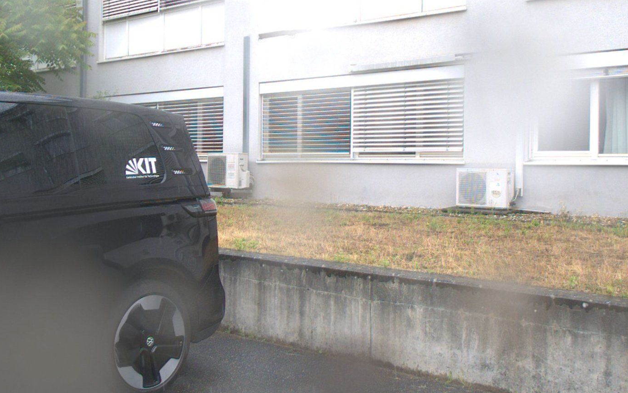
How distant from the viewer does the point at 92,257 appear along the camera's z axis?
4.32 m

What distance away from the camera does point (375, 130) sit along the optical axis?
12.5 m

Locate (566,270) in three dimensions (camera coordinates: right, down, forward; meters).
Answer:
(1.88, 0.52, 5.61)

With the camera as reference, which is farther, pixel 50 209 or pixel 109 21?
pixel 109 21

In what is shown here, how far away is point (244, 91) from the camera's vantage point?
46.3 feet

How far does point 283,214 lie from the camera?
37.1ft

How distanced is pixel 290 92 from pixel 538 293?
912cm

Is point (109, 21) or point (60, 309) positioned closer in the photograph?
point (60, 309)

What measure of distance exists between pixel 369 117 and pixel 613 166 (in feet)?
13.9

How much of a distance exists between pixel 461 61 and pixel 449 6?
0.94 meters

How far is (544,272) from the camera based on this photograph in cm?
554

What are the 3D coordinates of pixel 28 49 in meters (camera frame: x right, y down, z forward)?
(-5.62, -2.75, 14.21)

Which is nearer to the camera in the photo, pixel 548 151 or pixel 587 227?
pixel 587 227

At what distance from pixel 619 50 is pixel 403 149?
3507mm

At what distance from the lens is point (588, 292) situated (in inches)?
192

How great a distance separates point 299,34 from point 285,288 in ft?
25.5

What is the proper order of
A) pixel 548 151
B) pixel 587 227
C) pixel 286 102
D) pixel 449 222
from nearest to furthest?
pixel 587 227, pixel 449 222, pixel 548 151, pixel 286 102

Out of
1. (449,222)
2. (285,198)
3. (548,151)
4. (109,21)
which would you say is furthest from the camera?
(109,21)

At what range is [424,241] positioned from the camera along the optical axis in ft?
24.6

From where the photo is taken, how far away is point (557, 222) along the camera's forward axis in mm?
9333

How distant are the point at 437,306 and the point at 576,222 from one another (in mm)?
4351

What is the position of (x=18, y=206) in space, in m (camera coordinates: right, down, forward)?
(-1.62, 0.05, 3.99)

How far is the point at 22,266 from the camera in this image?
12.8 ft
